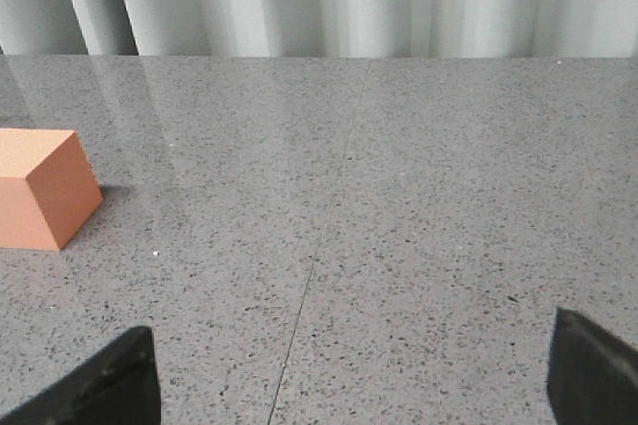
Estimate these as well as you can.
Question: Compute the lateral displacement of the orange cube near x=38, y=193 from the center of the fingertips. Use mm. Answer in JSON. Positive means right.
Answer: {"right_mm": -201}

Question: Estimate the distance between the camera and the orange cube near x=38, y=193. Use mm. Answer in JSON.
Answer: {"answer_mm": 372}

